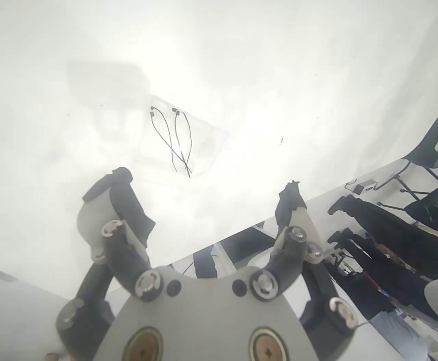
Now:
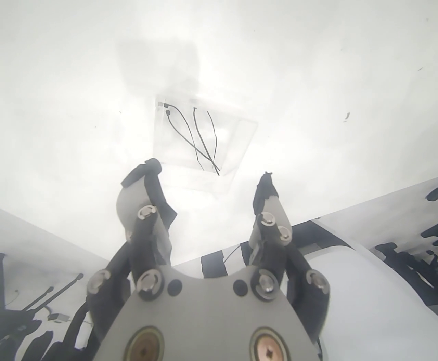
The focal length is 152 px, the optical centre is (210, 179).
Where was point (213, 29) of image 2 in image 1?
[197, 56]
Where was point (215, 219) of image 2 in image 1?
[182, 223]
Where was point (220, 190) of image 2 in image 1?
[191, 192]
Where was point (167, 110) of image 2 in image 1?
[151, 112]
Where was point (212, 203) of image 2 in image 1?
[182, 206]
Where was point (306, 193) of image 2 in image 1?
[258, 196]
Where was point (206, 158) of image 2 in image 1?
[180, 160]
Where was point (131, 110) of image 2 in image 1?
[113, 105]
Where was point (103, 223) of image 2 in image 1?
[48, 232]
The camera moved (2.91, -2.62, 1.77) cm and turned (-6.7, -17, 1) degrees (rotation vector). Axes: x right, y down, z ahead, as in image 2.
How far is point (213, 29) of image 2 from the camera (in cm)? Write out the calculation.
Match in image 1: (197, 56)
Lens distortion: small
Corrected for the turn = (197, 56) rotated by (6.7, 17, -1) degrees = (241, 21)
Shift in x = 241 - 213 = 28 px
Pixels from centre = 241 - 210 = 31 px
Depth = (focal length · move right - pixels from centre · move ahead) / shift = (152 · 2.91 - 31 · 1.77) / 28 = (442.32 - 54.87) / 28 = 387.45 / 28 = 13.8 cm
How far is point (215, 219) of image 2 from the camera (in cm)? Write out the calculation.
Match in image 1: (182, 223)
Lens distortion: small
Corrected for the turn = (182, 223) rotated by (6.7, 17, -1) degrees = (228, 204)
Shift in y = 204 - 219 = -15 px
Pixels from centre = 204 - 179 = 25 px
Depth = (focal length · move down - pixels from centre · move ahead) / shift = (152 · (-2.62) - 25 · 1.77) / (-15) = (-398.24 - 44.25) / (-15) = -442.49 / (-15) = 29.5 cm
